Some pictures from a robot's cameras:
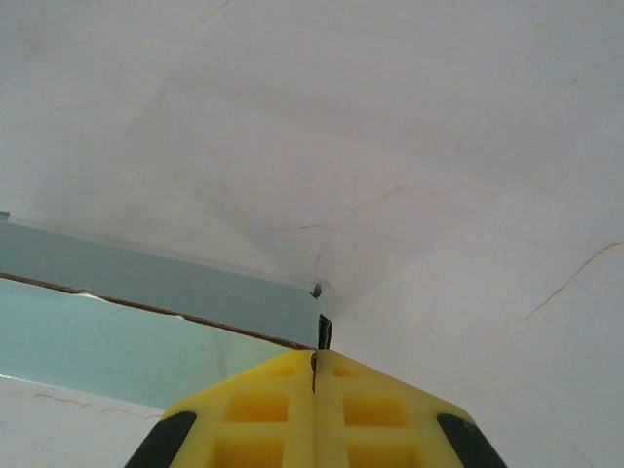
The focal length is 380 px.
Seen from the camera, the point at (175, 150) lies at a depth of 24.5 centimeters.
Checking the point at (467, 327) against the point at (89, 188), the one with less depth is the point at (467, 327).
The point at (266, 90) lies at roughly 24.0 centimeters from the camera.
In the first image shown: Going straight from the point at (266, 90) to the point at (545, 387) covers 23.8 centimeters.
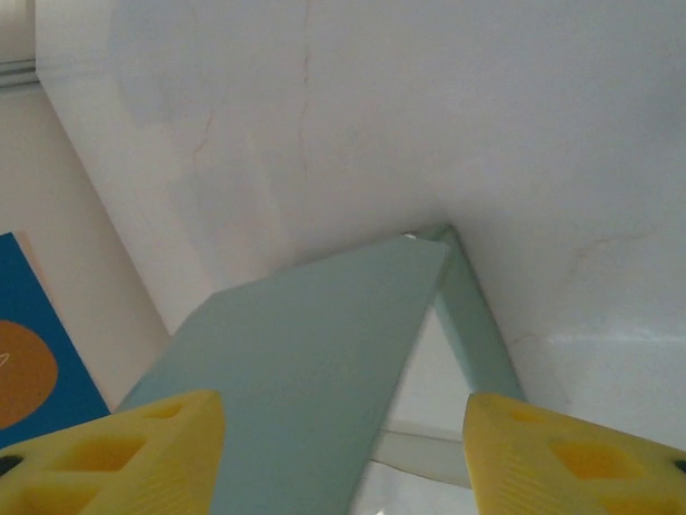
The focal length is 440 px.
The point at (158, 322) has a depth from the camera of 76.8 centimeters.
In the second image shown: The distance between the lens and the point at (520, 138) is 16.7 centimeters.
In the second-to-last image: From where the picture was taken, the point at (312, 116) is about 23.5 centimeters away.
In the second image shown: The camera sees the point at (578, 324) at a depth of 18.1 centimeters.
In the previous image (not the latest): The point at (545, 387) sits 21.1 centimeters from the camera.
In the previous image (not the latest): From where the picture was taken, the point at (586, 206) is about 21.3 centimeters away.
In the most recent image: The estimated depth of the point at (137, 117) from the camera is 44.0 centimeters.
